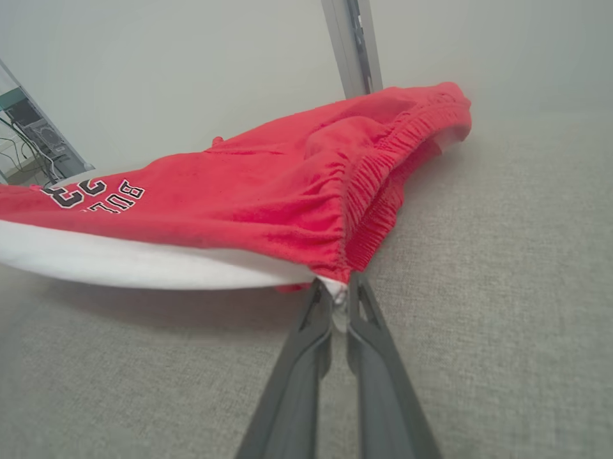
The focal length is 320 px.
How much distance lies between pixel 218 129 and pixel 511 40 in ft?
1.957

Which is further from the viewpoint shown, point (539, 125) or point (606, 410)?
point (539, 125)

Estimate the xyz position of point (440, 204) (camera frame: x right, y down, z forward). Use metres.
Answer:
(0.080, -0.015, 0.185)

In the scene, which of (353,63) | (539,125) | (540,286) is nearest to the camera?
(540,286)

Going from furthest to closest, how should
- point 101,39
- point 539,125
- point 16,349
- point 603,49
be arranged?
point 101,39 > point 603,49 > point 539,125 > point 16,349

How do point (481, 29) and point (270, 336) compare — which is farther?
point (481, 29)

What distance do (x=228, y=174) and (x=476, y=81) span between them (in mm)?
442

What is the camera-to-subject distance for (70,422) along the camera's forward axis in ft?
0.497

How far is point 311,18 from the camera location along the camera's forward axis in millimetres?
531

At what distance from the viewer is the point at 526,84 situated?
453 millimetres

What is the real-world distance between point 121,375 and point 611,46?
24.61 inches

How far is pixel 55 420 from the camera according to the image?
0.156 metres

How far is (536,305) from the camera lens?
0.385ft

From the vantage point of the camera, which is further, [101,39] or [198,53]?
[101,39]

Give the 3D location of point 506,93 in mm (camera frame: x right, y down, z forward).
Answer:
(309, -212, 473)

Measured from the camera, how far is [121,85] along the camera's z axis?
0.796 meters

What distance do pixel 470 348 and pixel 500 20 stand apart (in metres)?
0.500

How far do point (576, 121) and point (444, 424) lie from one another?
0.820 feet

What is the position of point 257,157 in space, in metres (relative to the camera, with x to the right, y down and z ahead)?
(-0.039, -0.057, 0.262)

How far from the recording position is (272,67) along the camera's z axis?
0.615m

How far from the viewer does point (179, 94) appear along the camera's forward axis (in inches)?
29.34

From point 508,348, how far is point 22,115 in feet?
6.226

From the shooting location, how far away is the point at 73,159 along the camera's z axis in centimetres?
151.6
